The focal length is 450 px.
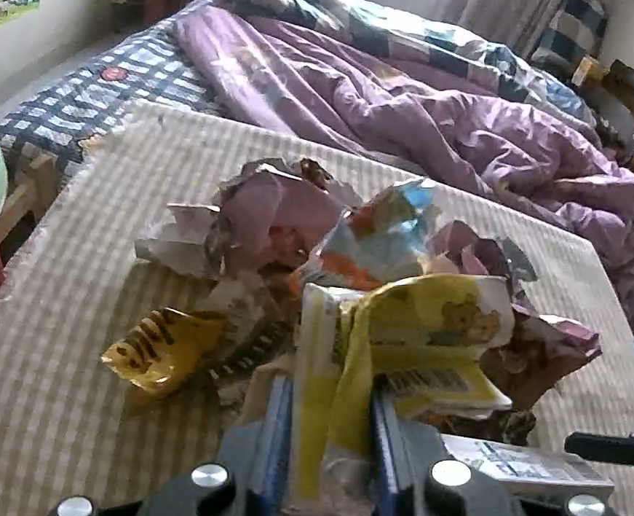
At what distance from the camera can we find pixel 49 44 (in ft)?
5.877

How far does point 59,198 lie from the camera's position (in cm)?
27.6

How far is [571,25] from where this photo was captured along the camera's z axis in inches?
85.93

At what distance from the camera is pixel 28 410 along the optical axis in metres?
0.178

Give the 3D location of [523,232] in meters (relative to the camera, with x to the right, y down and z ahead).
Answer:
(0.217, -0.028, 0.436)

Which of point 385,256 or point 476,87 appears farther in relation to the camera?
point 476,87

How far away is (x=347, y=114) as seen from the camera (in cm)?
111.1

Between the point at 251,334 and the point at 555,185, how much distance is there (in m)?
1.148

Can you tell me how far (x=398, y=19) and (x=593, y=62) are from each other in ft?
4.243

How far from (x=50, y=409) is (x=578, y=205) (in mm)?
1205

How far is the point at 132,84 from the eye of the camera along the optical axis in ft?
3.414

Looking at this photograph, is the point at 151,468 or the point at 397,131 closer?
the point at 151,468

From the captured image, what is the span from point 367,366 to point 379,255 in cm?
5.8

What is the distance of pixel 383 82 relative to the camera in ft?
4.578

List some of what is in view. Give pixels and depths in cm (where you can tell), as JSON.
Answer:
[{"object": "carton", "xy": [524, 465]}, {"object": "purple blanket", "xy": [409, 111], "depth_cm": 104.0}, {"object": "yellow wrapper", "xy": [409, 343], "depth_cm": 12.0}]

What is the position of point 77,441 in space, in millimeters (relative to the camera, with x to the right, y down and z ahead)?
(-115, 86, 179)

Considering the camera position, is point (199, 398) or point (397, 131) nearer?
point (199, 398)

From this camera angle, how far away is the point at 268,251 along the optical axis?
0.221 m
